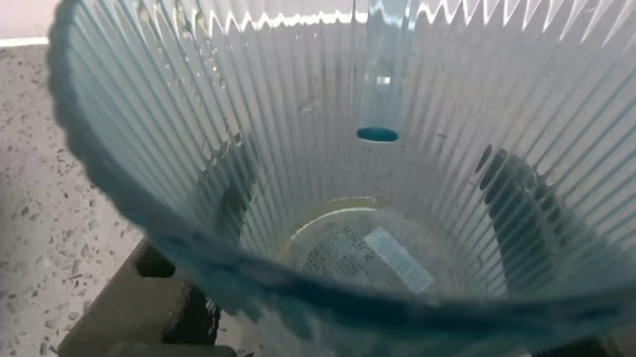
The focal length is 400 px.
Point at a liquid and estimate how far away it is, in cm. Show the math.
Position in the image: (357, 244)
Endpoints: (293, 228), (448, 257)
Span in pixels = sqrt((448 - 293)^2 + (257 - 228)^2) = 158 px
Actual span ≈ 6.1 cm
Depth = focal length * actual span / span in pixels = 400 * 6.1 / 158 = 15.4 cm
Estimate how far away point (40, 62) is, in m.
0.202
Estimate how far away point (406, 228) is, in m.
0.157
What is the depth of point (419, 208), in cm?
15.8
